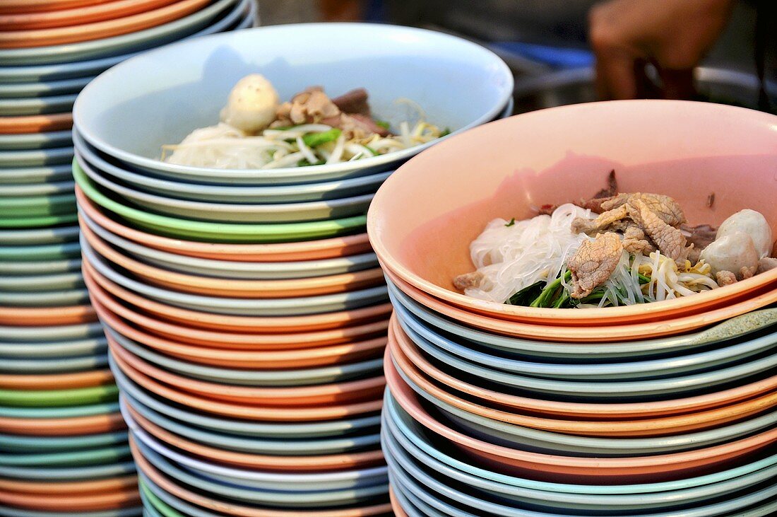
Estimate depth: the stack of plastic plate at [251, 269].
Answer:
The stack of plastic plate at [251, 269] is at a depth of 21.4 inches.
how far away is the meat slice at [652, 204] from the camera in this shot
Answer:
Measured from the camera, the meat slice at [652, 204] is 20.4 inches away.
